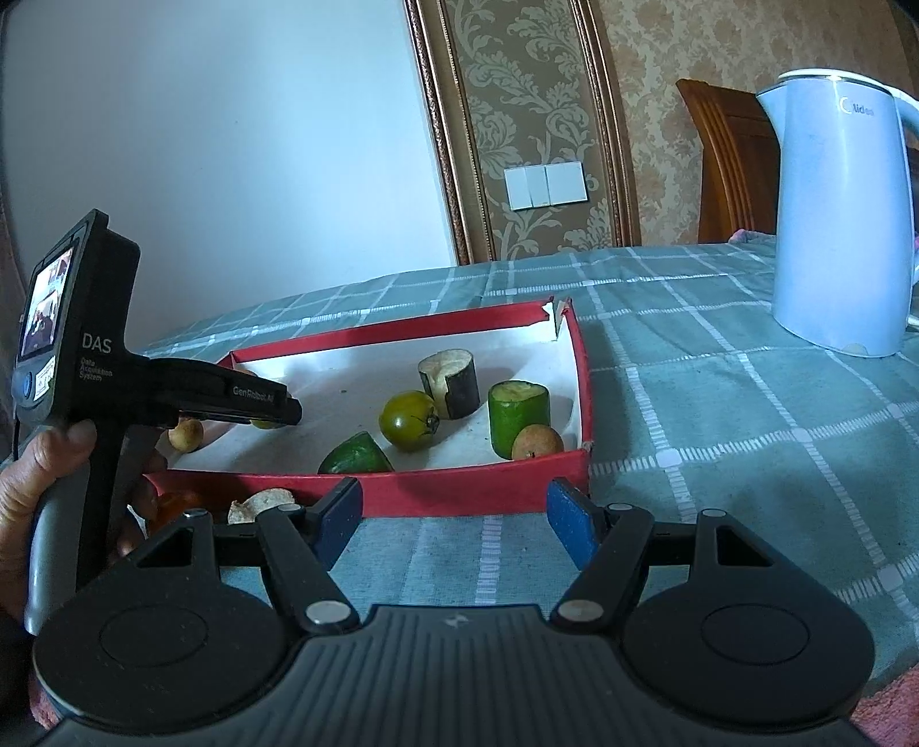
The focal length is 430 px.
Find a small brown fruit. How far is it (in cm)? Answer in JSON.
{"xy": [534, 442], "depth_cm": 19.8}
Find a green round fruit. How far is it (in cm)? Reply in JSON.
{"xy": [409, 418], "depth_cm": 24.1}
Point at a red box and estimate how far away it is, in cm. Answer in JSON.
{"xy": [343, 374], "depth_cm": 36.2}
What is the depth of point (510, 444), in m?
0.223
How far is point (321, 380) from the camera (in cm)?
36.2
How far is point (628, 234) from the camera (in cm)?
90.1
